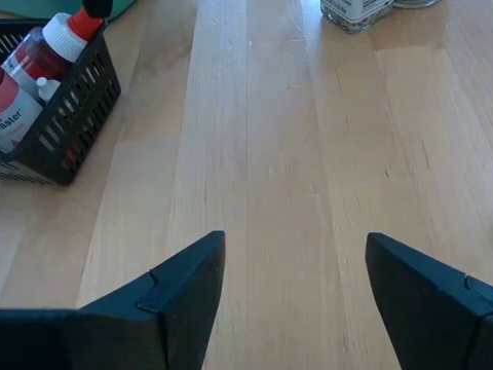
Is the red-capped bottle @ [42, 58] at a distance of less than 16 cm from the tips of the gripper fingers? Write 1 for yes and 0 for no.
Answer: 0
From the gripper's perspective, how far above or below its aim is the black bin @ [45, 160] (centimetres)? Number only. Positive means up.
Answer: 0.5
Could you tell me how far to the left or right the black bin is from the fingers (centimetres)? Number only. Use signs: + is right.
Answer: -13.8
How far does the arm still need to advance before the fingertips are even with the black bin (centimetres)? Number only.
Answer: 8.9
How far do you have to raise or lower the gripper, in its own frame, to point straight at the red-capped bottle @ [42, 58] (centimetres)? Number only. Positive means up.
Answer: 6.2
